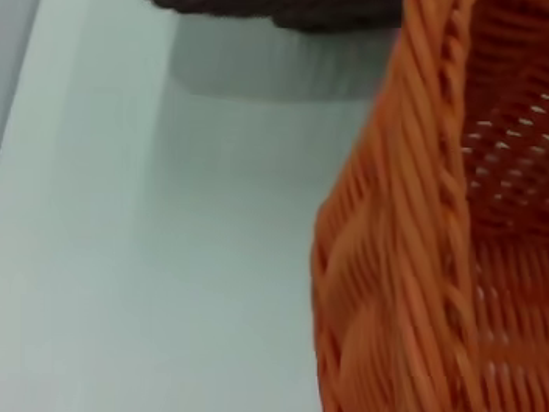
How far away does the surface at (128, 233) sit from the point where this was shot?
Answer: 44.9 cm
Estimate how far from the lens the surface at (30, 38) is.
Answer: 53.5 cm
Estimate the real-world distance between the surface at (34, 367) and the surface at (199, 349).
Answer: 9.5 cm
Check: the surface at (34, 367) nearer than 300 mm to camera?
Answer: no
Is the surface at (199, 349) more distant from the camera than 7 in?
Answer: yes
